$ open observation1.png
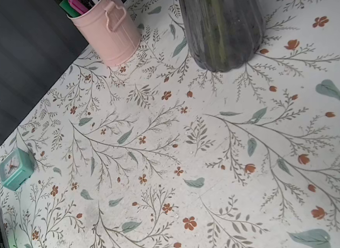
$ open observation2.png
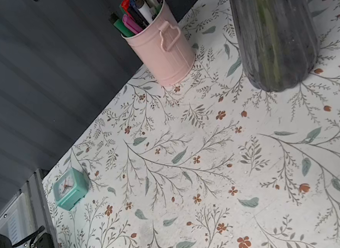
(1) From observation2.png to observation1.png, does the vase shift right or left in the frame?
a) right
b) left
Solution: b) left
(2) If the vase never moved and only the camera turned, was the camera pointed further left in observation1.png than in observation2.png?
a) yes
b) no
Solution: b) no
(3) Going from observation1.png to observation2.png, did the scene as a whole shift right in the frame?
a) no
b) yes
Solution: b) yes
